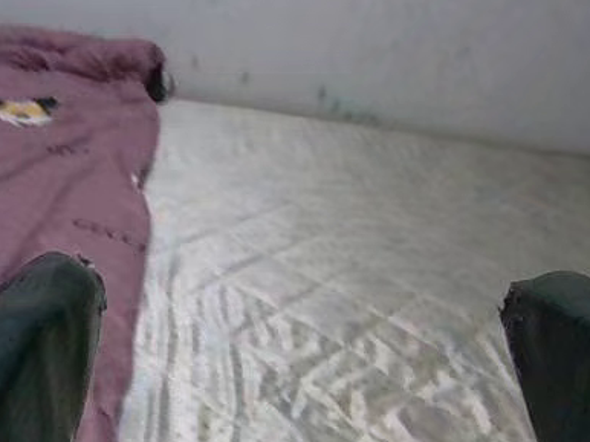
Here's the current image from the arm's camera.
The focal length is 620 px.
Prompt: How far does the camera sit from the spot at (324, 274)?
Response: ~85.1cm

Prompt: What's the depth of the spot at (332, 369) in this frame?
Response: ~67.6cm

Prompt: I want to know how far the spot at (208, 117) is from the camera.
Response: ~131.8cm

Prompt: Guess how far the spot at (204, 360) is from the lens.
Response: ~64.9cm

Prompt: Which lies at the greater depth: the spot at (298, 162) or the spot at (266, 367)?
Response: the spot at (298, 162)

